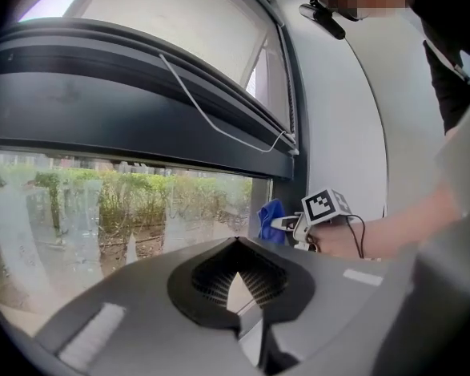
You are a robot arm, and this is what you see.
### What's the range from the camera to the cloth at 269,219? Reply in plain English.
Measured from the camera, the cloth at 269,219 is 32.7 centimetres away.

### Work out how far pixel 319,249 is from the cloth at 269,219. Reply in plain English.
distance from pixel 319,249 to the cloth at 269,219 is roughly 15.0 centimetres

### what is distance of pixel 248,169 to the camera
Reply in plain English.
The range from the camera to pixel 248,169 is 20.9 centimetres.

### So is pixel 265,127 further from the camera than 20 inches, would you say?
no

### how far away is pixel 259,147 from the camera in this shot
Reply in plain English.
In camera coordinates, pixel 259,147 has a depth of 22.5 centimetres.

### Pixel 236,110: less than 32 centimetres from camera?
yes

